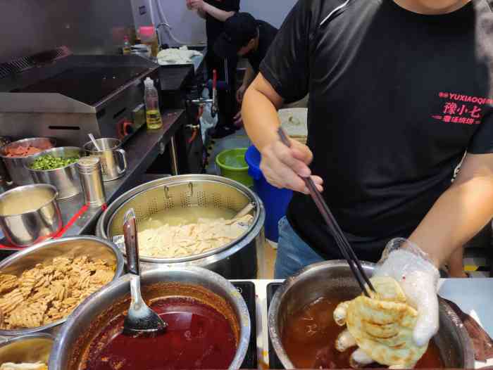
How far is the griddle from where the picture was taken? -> 5.8 feet
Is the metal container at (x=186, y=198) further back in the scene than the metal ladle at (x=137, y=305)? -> Yes
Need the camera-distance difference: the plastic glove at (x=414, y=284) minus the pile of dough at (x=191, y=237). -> -2.2 feet
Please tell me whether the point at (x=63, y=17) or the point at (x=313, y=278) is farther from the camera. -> The point at (x=63, y=17)
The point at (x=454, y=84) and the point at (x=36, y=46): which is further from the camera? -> The point at (x=36, y=46)
